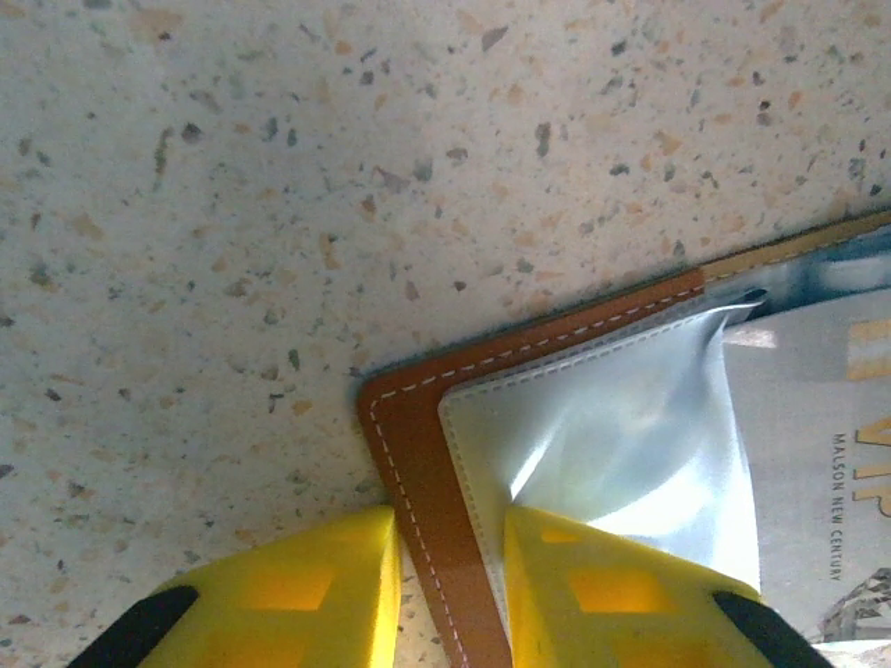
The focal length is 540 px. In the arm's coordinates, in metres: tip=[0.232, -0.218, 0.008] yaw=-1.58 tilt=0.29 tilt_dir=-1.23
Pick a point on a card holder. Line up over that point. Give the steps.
Card holder: pixel (419, 458)
Where the gripper would land: (452, 532)
Gap right in the image ≈ -0.006 m
Gap up in the image ≈ 0.017 m
Image right, in the arm's axes = (cos(yaw), sin(yaw)) = (cos(-1.58), sin(-1.58)) = (-0.009, -1.000)
Image up, in the arm's axes = (-sin(yaw), cos(yaw)) = (1.000, -0.009)
Move = gap right × image right + gap up × image up = -0.006 × (-0.009, -1.000) + 0.017 × (1.000, -0.009) = (0.017, 0.006) m
New position = tip + move = (0.232, -0.218) + (0.017, 0.006) = (0.249, -0.212) m
Length of the move = √(0.017² + 0.006²) = 0.018 m
Lined up already (within 0.02 m)? 0.018 < 0.02, so yes
